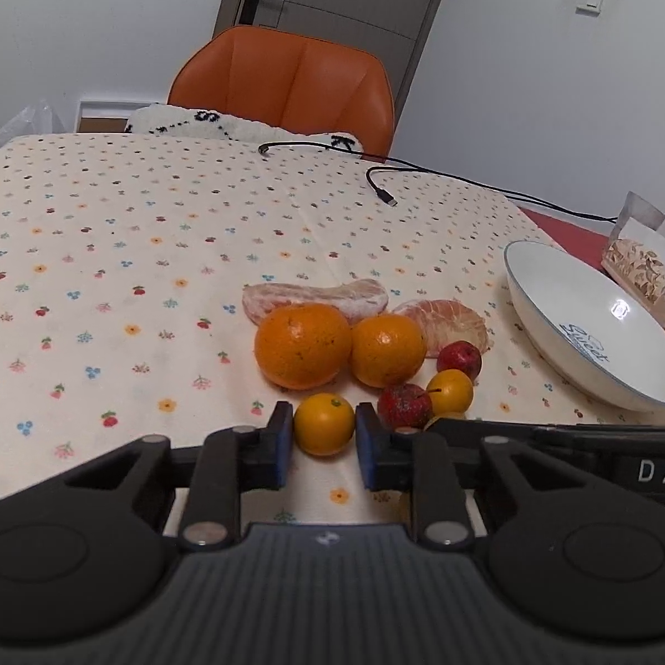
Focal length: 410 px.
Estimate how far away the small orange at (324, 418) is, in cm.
16.4
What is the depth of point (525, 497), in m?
0.068
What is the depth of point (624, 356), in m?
0.300
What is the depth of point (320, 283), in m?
0.263
